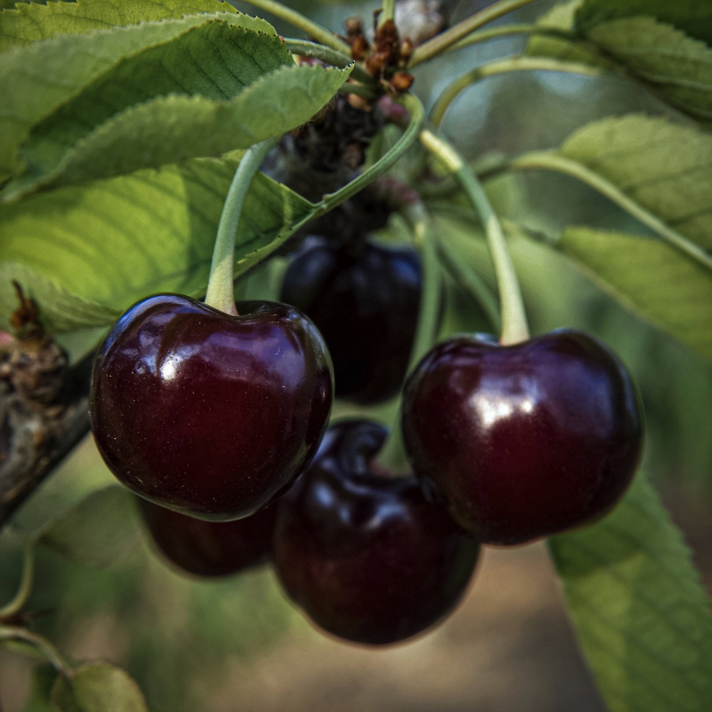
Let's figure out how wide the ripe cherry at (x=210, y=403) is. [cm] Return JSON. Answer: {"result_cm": 2.3}
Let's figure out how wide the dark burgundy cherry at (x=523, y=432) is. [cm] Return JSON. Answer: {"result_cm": 2.7}
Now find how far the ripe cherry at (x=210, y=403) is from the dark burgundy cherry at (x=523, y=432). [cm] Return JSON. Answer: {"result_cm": 3.7}
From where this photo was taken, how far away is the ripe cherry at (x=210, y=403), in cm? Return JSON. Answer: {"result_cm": 10.2}
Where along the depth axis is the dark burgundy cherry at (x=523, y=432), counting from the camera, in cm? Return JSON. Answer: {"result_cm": 11.8}
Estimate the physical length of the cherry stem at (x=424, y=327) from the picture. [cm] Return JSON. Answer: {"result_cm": 3.9}
